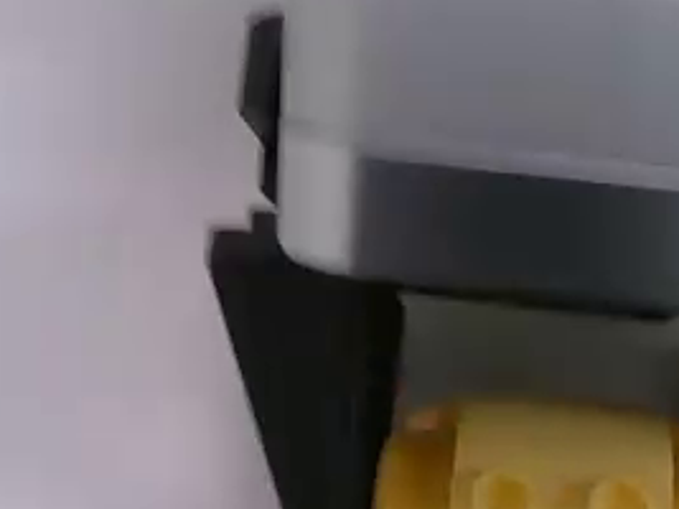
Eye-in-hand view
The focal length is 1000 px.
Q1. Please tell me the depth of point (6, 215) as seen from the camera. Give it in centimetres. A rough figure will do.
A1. Somewhere near 24 centimetres.

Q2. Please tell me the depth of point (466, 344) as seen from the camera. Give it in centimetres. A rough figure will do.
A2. Approximately 20 centimetres.

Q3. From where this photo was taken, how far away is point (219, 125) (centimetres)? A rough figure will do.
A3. I'd estimate 25 centimetres.

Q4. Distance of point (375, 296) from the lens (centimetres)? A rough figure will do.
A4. Roughly 13 centimetres from the viewpoint.

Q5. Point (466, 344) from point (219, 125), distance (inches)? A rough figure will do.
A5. It's about 3 inches.

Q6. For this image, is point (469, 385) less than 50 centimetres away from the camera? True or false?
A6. true

